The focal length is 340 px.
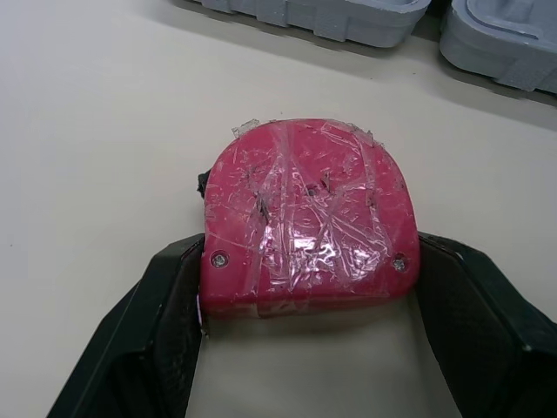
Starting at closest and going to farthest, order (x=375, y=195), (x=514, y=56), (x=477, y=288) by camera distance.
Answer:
(x=477, y=288)
(x=375, y=195)
(x=514, y=56)

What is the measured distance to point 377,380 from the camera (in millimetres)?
85

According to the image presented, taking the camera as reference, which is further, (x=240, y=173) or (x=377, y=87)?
(x=377, y=87)

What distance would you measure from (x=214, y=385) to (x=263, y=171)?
2.15 inches

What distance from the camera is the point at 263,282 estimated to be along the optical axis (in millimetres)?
77

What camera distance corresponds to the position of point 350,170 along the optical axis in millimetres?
90

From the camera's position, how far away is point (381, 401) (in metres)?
0.08

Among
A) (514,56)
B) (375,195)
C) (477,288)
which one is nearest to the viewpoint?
(477,288)

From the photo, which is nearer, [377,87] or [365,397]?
[365,397]

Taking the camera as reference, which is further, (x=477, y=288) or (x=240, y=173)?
(x=240, y=173)

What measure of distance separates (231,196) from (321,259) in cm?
2.8

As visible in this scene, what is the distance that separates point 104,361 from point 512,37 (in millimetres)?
153

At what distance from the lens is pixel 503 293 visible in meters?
0.07

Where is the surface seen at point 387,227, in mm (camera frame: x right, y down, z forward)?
(26, 4, 84)

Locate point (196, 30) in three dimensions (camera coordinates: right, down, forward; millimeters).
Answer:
(-36, -76, 143)

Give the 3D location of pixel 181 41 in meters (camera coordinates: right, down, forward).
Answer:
(-0.041, -0.070, 0.140)

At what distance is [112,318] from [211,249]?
2.6cm

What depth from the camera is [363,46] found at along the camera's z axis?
0.467 feet

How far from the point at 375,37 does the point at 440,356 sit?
11.6 cm

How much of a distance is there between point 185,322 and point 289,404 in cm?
3.3

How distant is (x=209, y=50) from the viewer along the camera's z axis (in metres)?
0.14

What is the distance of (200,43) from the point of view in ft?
0.46

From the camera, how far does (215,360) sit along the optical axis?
0.09 m
